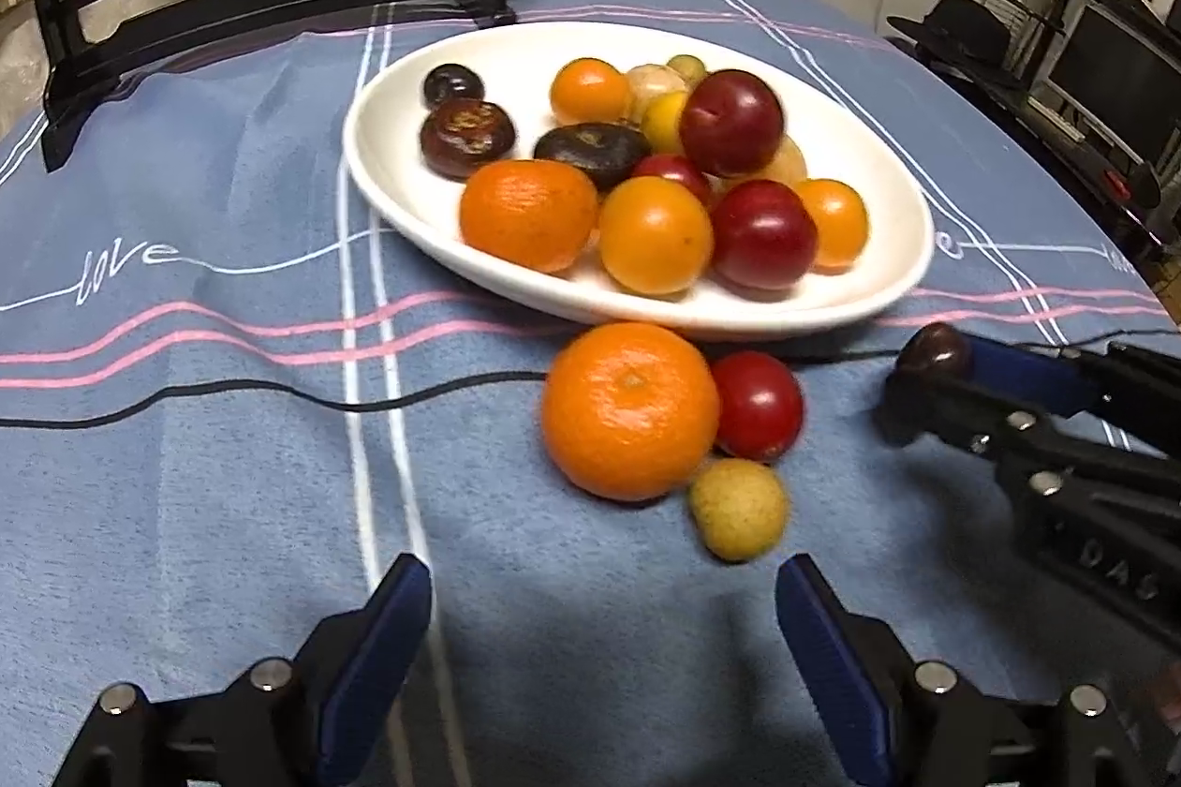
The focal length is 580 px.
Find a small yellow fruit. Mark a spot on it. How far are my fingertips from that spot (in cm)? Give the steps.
Where the fingertips would meet: at (599, 559), depth ≈ 13.1 cm
Small yellow fruit: at (739, 501), depth ≈ 13.6 cm
Forward = object depth - fingertip depth = 13.6 - 13.1 = 0.5 cm
Right of the fingertips ≈ 3.4 cm
Down from the fingertips ≈ -1.2 cm
Total distance = √(forward² + right² + down²) = √(0.5² + 3.4² + (-1.2)²) = 3.6 cm
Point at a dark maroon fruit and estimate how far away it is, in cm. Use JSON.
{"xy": [468, 133], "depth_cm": 20.6}
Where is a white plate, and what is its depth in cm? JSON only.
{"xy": [515, 62], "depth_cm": 26.8}
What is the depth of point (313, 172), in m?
0.216
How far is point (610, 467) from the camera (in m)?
0.135
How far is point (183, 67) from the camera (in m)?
0.292
